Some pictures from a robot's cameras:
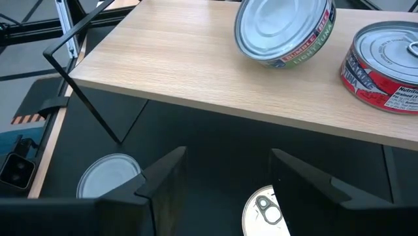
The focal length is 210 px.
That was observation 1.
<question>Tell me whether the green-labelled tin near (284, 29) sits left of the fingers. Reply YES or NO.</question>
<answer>NO</answer>
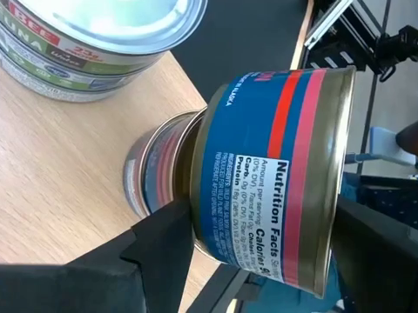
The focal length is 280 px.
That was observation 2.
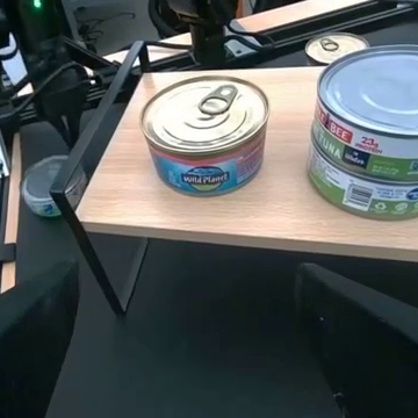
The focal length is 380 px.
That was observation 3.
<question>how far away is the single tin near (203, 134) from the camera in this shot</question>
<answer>23.9 cm</answer>
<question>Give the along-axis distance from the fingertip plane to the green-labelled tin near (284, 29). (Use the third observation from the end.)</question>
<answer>10.3 cm</answer>
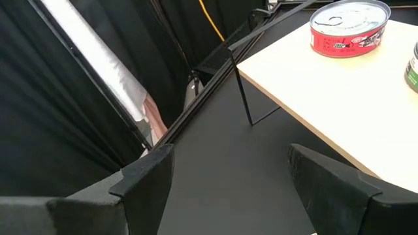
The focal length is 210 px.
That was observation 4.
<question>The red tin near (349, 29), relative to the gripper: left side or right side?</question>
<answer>right</answer>
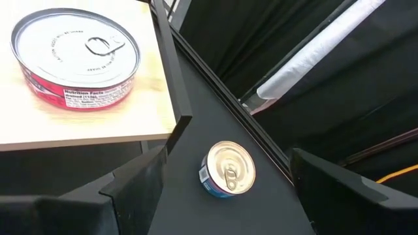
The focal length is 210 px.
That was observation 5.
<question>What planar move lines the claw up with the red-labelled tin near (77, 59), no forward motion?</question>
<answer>11.1 cm to the left and 4.2 cm up</answer>
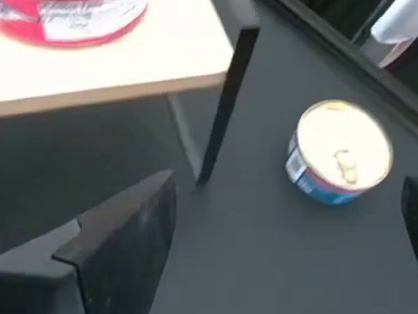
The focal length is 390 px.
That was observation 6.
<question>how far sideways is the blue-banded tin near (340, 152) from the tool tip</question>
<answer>5.9 cm to the right</answer>
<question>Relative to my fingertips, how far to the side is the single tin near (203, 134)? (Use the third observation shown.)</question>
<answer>2.0 cm to the right</answer>
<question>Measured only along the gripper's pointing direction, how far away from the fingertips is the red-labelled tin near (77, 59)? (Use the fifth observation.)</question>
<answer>6.9 cm</answer>
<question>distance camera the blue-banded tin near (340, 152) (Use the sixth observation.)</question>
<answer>33.1 cm</answer>
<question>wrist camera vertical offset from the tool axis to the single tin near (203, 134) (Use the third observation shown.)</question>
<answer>1.7 cm up</answer>
